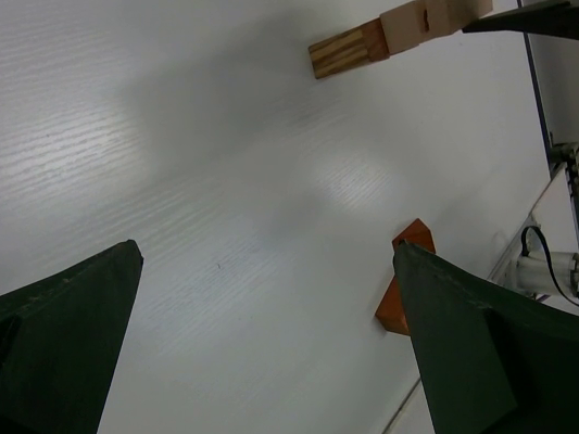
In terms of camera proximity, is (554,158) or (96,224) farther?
(554,158)

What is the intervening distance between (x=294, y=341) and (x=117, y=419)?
0.15 metres

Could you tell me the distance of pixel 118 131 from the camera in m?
0.25

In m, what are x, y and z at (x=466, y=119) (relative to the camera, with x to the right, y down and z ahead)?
(0.239, -0.131, 0.569)

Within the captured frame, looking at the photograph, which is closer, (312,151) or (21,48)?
(21,48)

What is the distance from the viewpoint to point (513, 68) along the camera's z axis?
688 mm

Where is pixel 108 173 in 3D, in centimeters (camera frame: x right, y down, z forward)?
(-10.7, -2.6, 24.9)

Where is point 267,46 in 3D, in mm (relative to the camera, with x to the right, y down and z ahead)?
(-17, -136, 332)

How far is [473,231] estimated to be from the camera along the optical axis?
0.58 m

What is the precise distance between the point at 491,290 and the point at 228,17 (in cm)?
28.0

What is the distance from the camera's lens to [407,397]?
46.5 cm

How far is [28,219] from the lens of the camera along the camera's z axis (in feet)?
0.72

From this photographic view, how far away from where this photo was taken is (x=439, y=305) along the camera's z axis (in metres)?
0.11

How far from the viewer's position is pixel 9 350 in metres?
0.08

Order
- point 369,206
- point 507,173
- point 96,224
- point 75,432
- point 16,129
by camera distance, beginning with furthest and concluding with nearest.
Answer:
point 507,173
point 369,206
point 96,224
point 16,129
point 75,432

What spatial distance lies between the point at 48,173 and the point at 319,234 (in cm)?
21.7

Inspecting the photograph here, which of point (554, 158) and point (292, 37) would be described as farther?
point (554, 158)

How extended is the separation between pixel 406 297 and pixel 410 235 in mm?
323

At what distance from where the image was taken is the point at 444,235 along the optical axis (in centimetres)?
52.3

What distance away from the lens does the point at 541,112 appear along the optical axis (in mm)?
930

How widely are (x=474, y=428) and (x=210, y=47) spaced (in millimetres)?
279

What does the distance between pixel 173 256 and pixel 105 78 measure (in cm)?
11.7

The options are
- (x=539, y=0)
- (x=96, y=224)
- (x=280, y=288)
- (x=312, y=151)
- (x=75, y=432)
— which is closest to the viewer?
(x=75, y=432)
